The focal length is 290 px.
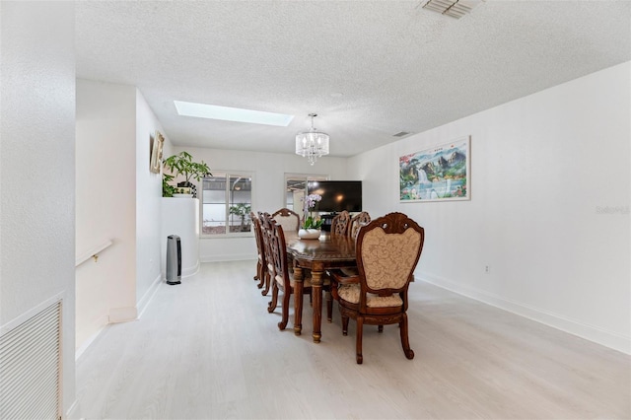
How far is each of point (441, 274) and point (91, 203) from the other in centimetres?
460

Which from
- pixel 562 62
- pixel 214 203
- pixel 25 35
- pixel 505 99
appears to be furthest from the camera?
pixel 214 203

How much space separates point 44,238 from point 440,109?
13.1 ft

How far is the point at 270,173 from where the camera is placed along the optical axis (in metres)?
6.67

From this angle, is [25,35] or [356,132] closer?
[25,35]

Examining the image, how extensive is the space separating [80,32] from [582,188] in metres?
4.42

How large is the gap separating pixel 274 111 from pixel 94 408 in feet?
10.9

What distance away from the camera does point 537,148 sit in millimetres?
3154

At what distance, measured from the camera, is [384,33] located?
208cm

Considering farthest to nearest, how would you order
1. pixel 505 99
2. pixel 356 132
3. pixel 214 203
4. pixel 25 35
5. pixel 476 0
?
pixel 214 203
pixel 356 132
pixel 505 99
pixel 476 0
pixel 25 35

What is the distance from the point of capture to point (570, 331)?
281 cm

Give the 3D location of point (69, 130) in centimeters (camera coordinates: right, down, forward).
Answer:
(-123, -40, 144)

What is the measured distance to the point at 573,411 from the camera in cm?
168

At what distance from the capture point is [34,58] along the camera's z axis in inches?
45.3

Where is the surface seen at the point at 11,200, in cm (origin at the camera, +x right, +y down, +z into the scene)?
(-108, -3, 102)

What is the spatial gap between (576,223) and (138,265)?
446 cm

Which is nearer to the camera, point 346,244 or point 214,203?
point 346,244

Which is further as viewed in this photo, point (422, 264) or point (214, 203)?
point (214, 203)

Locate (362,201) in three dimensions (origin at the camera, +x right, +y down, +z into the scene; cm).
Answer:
(109, -19, 670)

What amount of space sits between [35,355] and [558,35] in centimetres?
355

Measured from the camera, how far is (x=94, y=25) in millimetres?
1986

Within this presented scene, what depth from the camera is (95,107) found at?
9.43 feet

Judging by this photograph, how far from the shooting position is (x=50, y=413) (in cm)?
128
